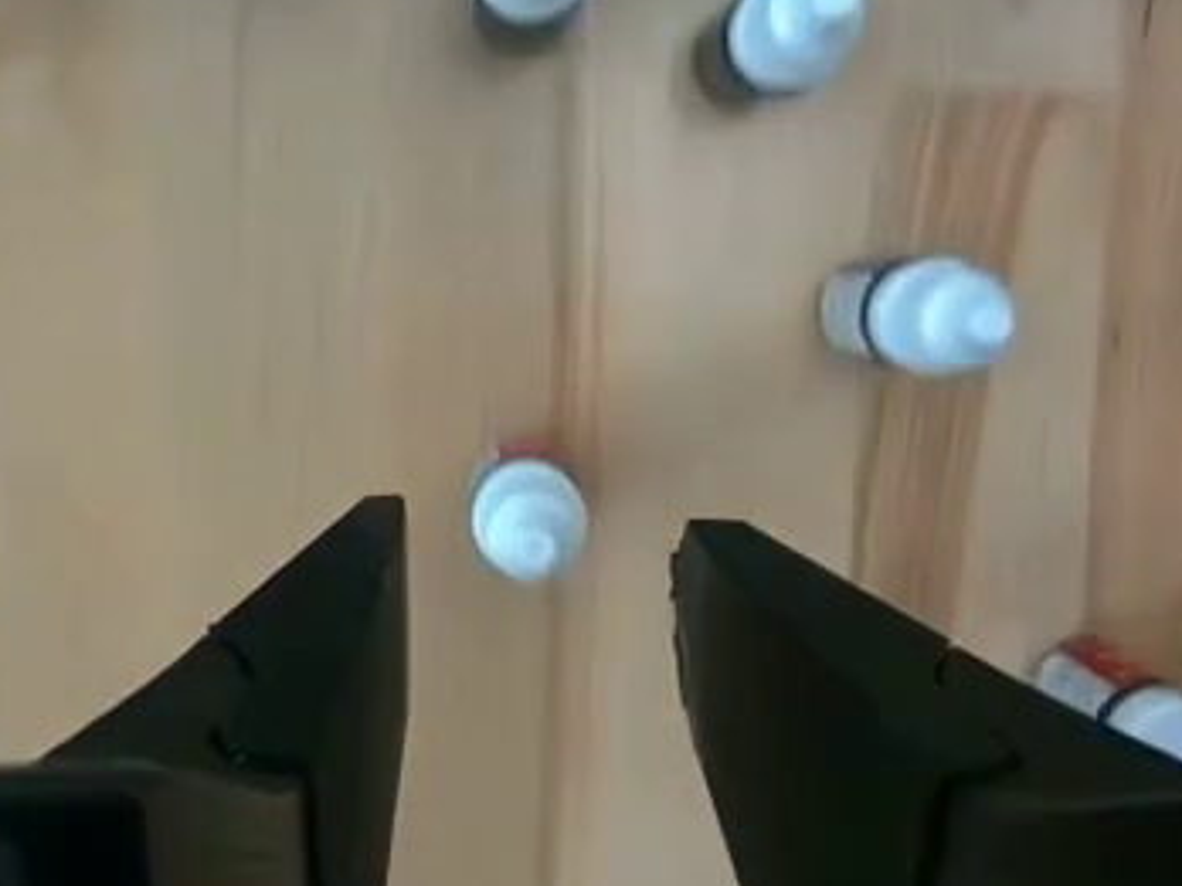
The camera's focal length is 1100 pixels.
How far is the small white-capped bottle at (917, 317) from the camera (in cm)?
16.7
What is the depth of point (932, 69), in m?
0.196
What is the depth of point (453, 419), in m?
0.202
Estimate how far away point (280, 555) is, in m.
0.204
